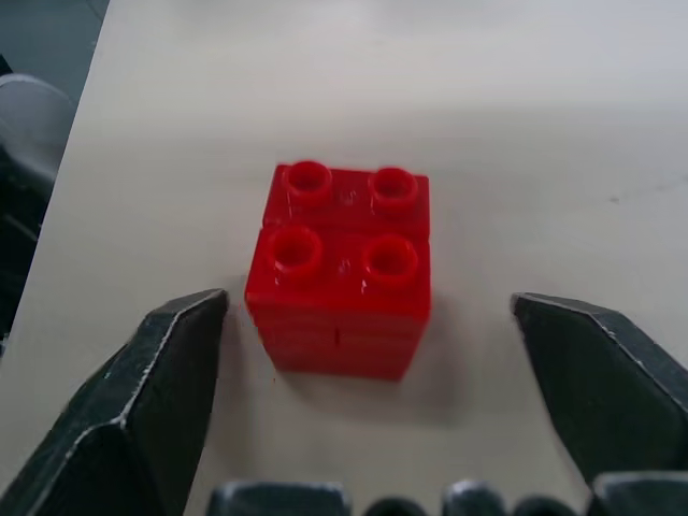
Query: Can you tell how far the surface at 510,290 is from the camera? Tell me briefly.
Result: 108 millimetres.
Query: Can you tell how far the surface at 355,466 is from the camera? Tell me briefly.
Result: 90 millimetres.
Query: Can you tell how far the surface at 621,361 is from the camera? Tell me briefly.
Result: 65 millimetres.
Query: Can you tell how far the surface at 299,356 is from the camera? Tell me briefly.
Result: 91 millimetres.
